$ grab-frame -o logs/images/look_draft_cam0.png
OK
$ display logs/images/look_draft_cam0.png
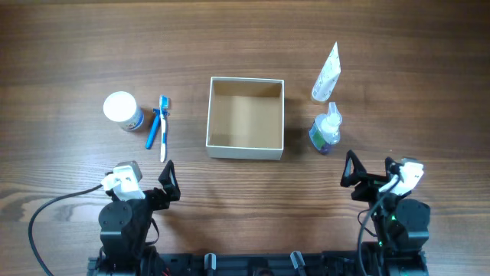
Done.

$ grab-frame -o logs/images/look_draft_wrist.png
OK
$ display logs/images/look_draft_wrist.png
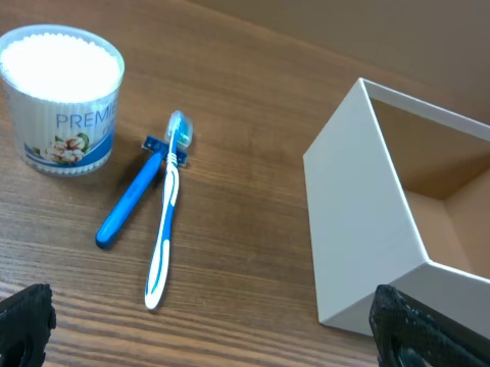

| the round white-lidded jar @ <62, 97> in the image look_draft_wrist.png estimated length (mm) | 109 |
